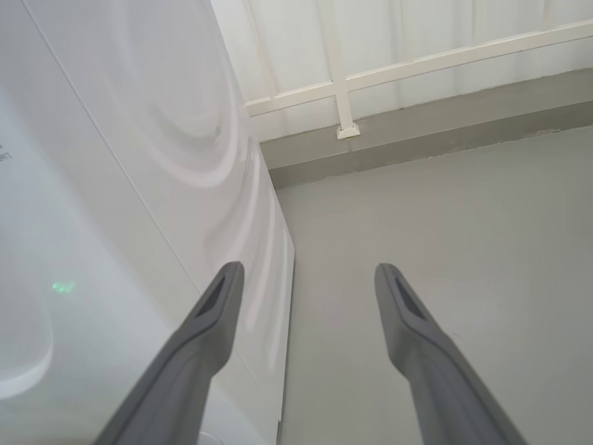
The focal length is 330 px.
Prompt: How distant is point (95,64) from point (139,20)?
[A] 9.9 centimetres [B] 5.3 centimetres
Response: [A] 9.9 centimetres

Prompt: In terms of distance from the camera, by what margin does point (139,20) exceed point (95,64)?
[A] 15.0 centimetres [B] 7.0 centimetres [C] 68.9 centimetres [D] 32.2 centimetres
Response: [B] 7.0 centimetres

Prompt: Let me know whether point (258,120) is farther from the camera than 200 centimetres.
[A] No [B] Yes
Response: [A] No

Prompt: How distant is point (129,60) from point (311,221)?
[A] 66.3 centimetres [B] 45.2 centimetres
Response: [A] 66.3 centimetres

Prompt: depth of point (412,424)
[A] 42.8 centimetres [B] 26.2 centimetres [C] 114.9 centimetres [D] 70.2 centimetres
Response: [A] 42.8 centimetres

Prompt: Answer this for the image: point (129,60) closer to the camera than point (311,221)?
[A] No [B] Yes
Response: [B] Yes

